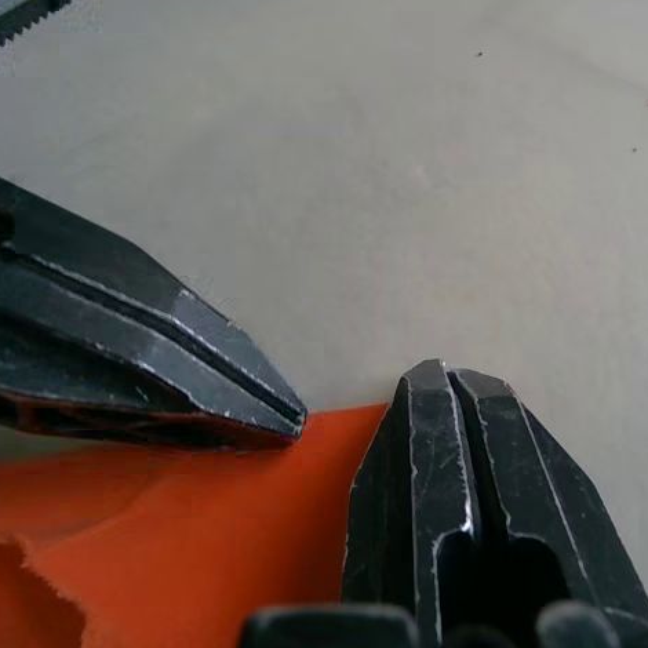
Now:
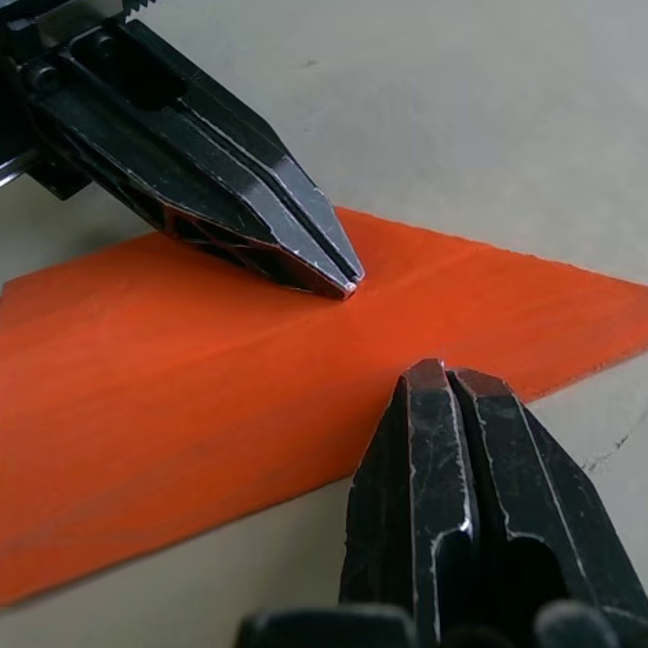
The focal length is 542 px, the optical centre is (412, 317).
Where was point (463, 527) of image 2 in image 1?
on the gripper
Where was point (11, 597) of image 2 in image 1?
out of view
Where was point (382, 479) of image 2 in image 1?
on the gripper
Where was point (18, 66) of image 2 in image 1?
out of view
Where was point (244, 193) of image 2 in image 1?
moved
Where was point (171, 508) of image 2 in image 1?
out of view
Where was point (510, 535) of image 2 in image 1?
on the gripper
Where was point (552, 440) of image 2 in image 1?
on the gripper
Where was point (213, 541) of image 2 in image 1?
out of view
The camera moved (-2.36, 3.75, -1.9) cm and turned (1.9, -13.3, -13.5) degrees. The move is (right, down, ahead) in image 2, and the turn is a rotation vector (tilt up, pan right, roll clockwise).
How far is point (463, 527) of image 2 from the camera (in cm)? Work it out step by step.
Same point in image 1: it moves with the camera, so can't triangulate
Depth ≈ 5.9 cm
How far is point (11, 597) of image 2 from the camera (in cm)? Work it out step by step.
Same point in image 1: out of view, so can't triangulate
Depth ≈ 8.8 cm
